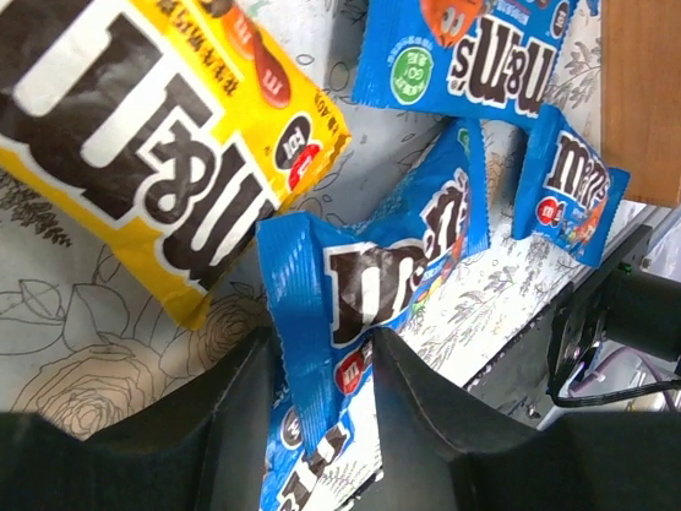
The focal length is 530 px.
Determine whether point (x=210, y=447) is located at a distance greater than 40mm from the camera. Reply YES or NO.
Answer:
YES
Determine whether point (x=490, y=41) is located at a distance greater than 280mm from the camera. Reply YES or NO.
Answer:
NO
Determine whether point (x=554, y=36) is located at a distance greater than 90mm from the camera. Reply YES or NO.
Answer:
YES
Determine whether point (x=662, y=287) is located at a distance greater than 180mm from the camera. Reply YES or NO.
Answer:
YES
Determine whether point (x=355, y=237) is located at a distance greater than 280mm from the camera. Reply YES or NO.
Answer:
NO
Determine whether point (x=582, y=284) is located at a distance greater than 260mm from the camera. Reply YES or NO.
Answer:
YES
